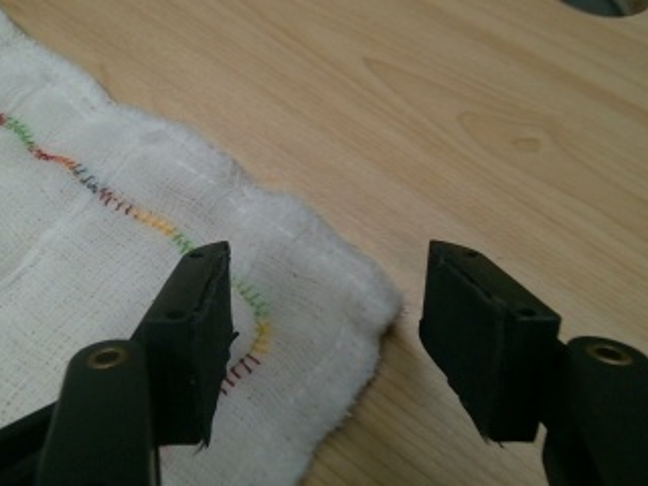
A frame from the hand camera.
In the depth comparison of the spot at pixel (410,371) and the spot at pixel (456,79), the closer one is the spot at pixel (410,371).
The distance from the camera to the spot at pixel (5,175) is 12.9 centimetres.
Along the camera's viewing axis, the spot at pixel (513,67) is 16.6 centimetres out.
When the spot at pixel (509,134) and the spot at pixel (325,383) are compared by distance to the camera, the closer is the spot at pixel (325,383).
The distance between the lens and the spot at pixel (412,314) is 12.4 centimetres.
